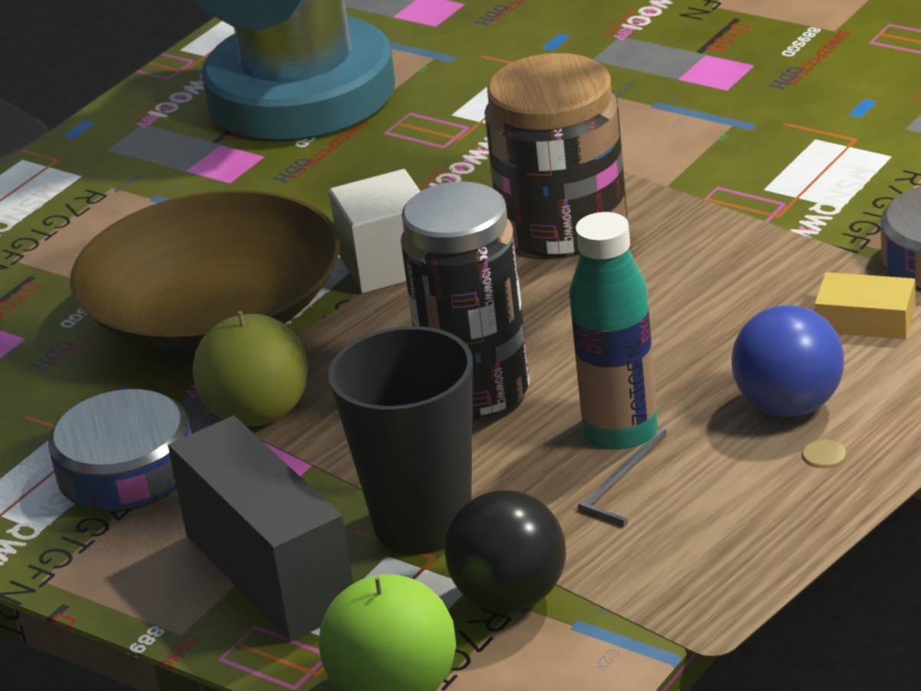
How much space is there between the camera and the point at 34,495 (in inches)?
62.96

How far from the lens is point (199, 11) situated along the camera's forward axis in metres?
3.69

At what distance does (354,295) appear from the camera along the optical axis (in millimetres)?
1748

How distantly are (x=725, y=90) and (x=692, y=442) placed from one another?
17.02 inches

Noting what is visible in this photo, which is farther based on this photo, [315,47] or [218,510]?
[315,47]

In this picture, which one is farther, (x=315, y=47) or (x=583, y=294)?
(x=315, y=47)

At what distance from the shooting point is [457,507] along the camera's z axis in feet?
4.92

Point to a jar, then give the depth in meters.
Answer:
(469, 284), 1.556 meters

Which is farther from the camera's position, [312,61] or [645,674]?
[312,61]

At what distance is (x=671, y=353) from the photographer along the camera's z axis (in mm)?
1651

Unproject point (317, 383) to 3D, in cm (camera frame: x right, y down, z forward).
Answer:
(-9.0, 2.4, 166.6)

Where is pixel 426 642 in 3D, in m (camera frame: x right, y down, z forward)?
(-0.018, 0.154, 1.369)

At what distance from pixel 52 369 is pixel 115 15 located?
2.06 metres

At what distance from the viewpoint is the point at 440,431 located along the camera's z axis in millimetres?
1458

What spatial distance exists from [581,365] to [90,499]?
302 mm

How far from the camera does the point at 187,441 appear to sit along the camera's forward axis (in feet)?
4.96

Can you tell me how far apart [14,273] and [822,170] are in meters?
0.56

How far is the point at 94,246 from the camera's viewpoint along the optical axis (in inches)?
69.25
